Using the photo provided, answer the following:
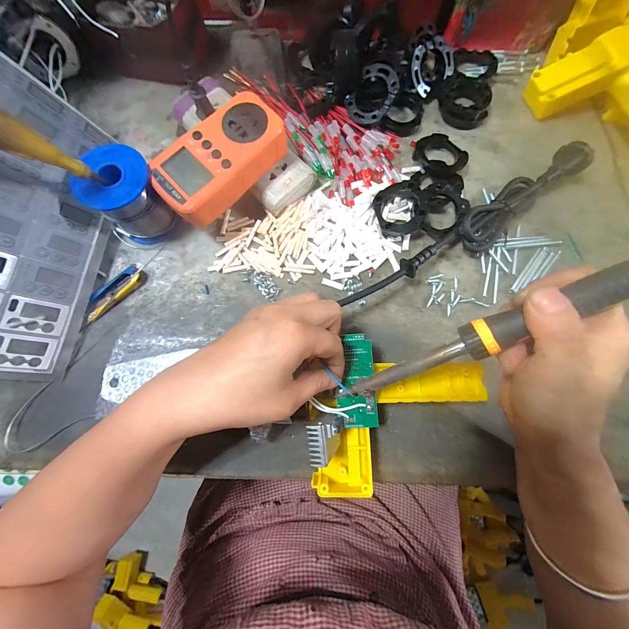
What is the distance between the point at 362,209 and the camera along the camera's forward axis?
28.8 centimetres

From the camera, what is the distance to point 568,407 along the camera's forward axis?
0.15 metres

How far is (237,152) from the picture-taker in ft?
0.78

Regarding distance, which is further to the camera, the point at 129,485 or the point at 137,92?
the point at 137,92

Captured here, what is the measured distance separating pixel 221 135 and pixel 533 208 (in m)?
0.34

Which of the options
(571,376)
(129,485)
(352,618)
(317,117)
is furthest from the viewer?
(317,117)

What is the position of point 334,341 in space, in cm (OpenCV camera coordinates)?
(1.4, 1.9, 18.7)

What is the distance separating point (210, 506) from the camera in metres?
0.39

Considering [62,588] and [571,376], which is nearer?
[571,376]

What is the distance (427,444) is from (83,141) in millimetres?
444

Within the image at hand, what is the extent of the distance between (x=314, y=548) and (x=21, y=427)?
33.1cm

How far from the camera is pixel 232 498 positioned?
1.243ft

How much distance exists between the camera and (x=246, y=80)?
0.30 m

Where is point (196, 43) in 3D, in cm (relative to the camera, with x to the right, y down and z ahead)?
(-13.6, -31.3, 30.5)

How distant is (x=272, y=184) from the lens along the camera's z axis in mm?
272

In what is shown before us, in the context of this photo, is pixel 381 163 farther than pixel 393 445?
Yes

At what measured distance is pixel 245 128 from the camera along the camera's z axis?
24.2cm

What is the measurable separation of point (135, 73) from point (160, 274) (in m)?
0.25

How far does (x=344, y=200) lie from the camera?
29.3cm

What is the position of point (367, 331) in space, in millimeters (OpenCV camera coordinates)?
(53, 17, 266)

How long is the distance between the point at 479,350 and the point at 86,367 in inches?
13.20

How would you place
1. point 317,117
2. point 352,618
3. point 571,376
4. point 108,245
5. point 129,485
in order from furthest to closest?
point 317,117
point 108,245
point 352,618
point 129,485
point 571,376

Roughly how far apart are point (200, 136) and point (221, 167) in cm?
3.8
